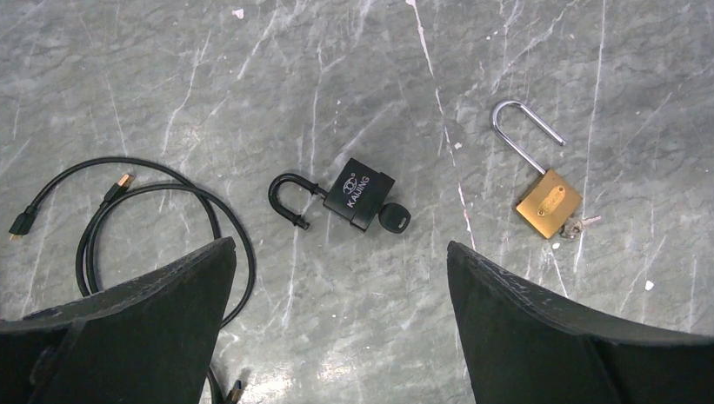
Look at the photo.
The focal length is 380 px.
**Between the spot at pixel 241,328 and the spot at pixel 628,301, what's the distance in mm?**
388 mm

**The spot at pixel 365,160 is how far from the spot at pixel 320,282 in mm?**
127 mm

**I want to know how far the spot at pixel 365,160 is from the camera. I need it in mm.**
374 mm

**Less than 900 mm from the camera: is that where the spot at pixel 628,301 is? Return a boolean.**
True

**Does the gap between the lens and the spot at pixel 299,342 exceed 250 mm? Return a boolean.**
True

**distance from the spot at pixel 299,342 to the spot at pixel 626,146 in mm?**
393 mm

